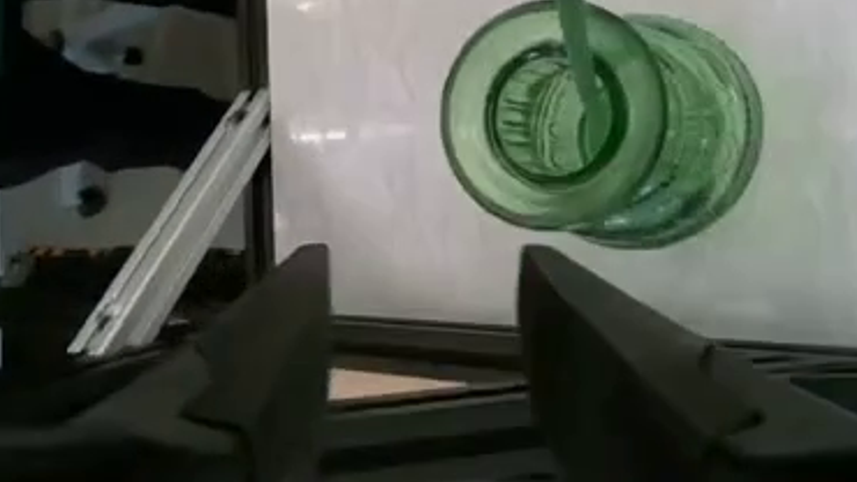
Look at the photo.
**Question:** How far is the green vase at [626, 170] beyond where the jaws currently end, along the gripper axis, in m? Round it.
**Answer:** 0.06 m

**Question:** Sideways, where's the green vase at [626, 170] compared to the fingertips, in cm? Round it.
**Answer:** right by 5 cm

